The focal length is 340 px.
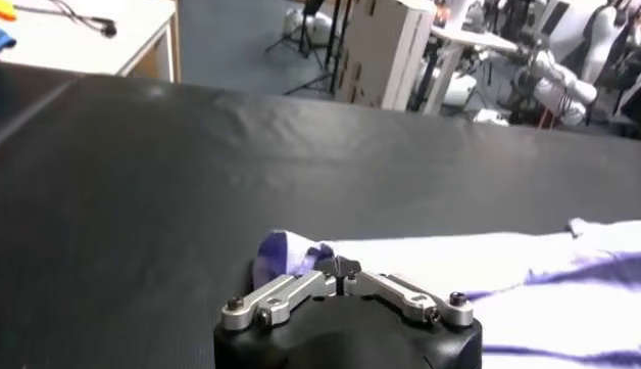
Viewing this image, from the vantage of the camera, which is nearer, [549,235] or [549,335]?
[549,335]

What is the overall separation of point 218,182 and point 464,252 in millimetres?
275

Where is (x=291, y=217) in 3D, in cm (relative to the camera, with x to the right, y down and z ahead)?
(-3.2, 3.6, 36.7)

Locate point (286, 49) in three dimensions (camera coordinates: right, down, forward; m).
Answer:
(-0.347, -1.367, 3.406)

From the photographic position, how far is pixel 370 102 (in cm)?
152.2

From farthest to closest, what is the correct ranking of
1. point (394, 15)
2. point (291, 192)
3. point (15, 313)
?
point (394, 15), point (291, 192), point (15, 313)

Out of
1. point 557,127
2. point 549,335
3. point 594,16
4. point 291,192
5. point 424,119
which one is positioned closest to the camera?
point 549,335

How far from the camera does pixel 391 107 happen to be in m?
1.408

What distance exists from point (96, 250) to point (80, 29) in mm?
621

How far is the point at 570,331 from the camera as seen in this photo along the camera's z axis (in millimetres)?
291

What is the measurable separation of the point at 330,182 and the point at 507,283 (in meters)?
0.224

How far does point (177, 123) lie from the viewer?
468mm

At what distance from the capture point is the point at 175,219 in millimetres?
336

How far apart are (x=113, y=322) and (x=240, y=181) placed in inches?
7.59

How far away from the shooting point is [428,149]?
54.0cm

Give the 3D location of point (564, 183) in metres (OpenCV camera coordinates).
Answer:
(0.401, -0.002, 0.541)

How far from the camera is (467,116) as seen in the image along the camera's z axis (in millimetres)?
2831

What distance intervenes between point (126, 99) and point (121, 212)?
238mm

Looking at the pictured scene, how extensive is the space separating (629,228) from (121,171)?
63.7 centimetres

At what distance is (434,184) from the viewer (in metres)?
0.467

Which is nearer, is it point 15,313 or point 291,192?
point 15,313

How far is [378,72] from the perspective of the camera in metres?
1.435
